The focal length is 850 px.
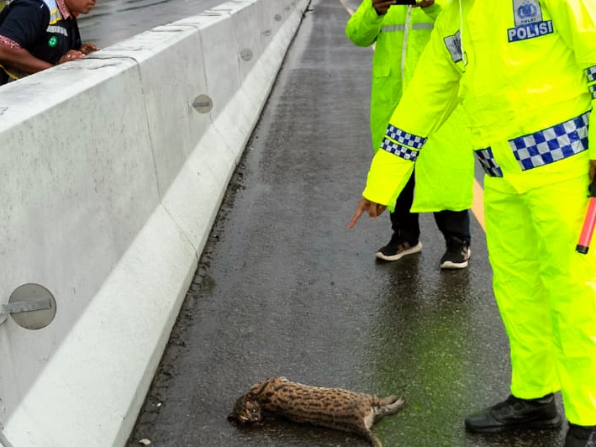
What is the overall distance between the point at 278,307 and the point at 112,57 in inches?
62.7

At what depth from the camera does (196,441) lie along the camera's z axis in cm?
320

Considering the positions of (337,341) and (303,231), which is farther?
(303,231)

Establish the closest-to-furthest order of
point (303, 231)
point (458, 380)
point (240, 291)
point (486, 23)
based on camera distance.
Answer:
point (486, 23)
point (458, 380)
point (240, 291)
point (303, 231)

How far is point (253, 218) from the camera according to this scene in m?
6.03

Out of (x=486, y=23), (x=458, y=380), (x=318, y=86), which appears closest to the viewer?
(x=486, y=23)

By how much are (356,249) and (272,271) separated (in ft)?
2.22

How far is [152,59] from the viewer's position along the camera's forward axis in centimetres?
468

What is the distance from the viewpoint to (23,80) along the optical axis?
3.72 m

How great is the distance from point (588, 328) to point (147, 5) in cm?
3342

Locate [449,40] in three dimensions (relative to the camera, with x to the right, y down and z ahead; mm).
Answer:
(587, -710, 3278)

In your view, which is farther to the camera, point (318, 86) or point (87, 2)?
point (318, 86)

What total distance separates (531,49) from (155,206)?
227 cm

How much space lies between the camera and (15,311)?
2.49 meters

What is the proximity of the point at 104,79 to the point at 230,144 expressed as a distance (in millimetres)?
3662

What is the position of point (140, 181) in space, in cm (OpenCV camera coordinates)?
(-78, -21, 421)

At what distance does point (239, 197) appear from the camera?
259 inches

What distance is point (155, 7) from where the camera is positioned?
31851 mm

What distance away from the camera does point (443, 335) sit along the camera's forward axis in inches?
164

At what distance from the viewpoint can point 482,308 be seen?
4485 mm

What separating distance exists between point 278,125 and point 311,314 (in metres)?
5.39

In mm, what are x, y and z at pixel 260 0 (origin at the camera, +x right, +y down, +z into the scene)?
(-554, -3278, 12389)

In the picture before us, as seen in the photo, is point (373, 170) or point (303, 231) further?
point (303, 231)
